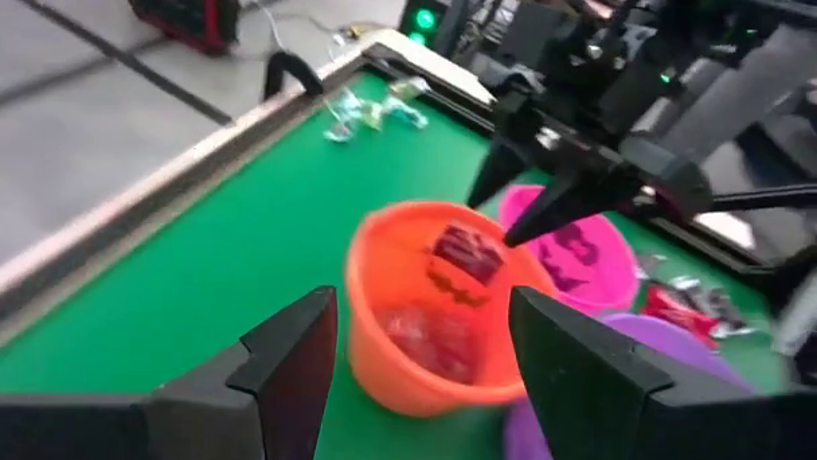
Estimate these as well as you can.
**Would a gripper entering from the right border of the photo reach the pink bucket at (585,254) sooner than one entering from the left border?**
yes

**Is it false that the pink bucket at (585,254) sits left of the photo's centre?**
yes

